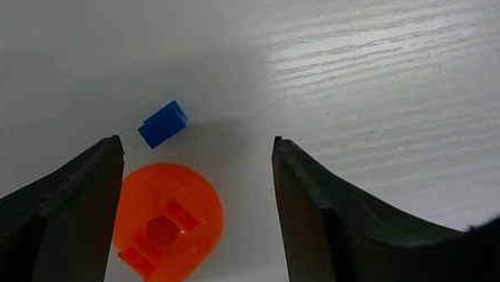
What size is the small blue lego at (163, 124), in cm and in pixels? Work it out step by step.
Physical size ~ 1.8 cm
Opposite edges: (143, 138), (183, 111)
Size in pixels = sqrt((183 - 143)**2 + (138 - 111)**2) = 48 px
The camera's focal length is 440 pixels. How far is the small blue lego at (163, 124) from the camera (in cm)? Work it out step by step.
Depth = focal length * physical size / size in pixels = 440 * 1.8 / 48 = 16.5 cm
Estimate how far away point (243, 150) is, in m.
0.178
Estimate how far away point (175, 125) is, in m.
0.164
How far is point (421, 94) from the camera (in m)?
0.177
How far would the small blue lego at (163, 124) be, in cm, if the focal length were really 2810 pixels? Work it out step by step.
Depth = focal length * physical size / size in pixels = 2810 * 1.8 / 48 = 105.4 cm
